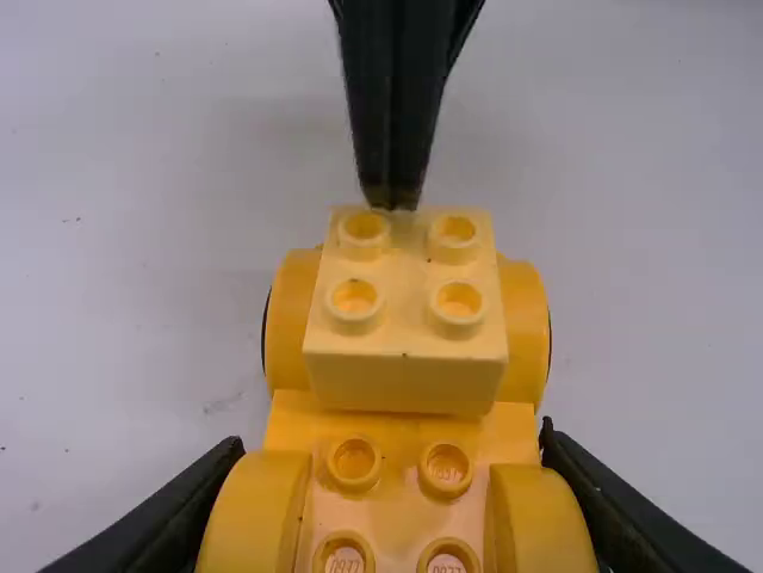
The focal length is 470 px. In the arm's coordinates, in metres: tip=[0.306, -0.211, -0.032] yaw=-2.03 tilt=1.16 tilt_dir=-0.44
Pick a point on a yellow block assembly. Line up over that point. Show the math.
Yellow block assembly: pixel (404, 386)
Where the gripper would land: (394, 460)
Error right in the image ≈ 0.003 m
Error up in the image ≈ 0.003 m
Image right, in the arm's axes = (cos(yaw), sin(yaw)) = (cos(-2.03), sin(-2.03)) = (-0.443, -0.896)
Image up, in the arm's axes = (-sin(yaw), cos(yaw)) = (0.896, -0.443)
Move = error right × image right + error up × image up = 0.003 × (-0.443, -0.896) + 0.003 × (0.896, -0.443) = (0.001, -0.004) m
New position = tip + move = (0.306, -0.211) + (0.001, -0.004) = (0.307, -0.215) m
Distance to move = √(0.001² + (-0.004)²) = 0.004 m
Lined up to begin with (within 0.02 m)? 0.004 < 0.02, so yes
